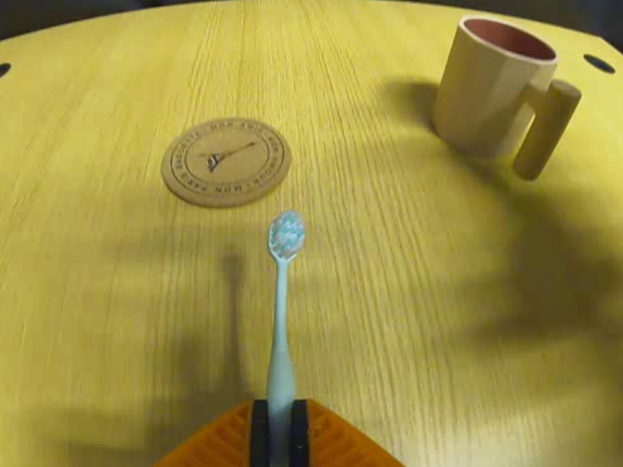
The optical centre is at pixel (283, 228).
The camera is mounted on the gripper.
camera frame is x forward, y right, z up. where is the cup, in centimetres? (23.4, 14.8, 9.2)
